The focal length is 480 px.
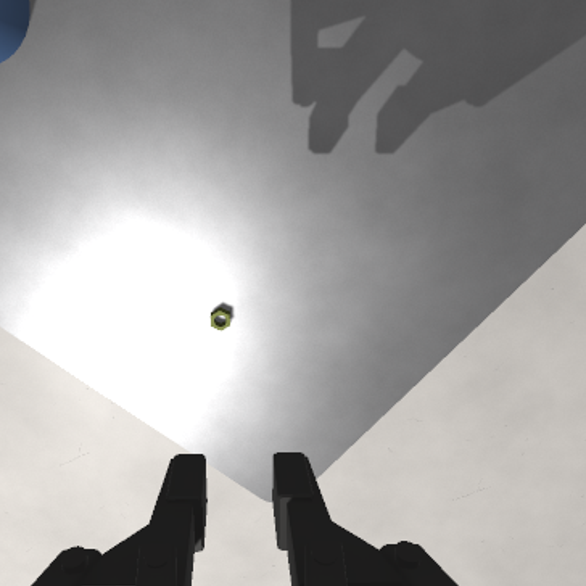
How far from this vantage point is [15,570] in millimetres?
291

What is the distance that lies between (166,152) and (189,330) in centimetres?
9.0

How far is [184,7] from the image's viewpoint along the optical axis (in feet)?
0.617

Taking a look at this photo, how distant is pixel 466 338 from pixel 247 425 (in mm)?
124

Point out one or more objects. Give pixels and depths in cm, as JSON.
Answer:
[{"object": "nut", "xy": [219, 324], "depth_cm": 23.9}]

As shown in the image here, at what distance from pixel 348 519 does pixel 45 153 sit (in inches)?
10.25

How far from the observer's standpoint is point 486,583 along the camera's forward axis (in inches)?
12.68

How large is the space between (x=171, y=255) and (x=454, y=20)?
160mm

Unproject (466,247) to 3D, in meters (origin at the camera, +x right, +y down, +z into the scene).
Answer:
(0.081, -0.023, 0.239)

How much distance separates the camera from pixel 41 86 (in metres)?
0.193

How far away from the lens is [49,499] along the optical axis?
0.274 m

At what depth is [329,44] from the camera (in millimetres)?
200

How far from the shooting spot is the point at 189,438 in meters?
0.265

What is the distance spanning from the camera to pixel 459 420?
0.277 meters

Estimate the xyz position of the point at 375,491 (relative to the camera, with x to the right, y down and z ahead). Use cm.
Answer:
(4.6, 11.3, 29.0)
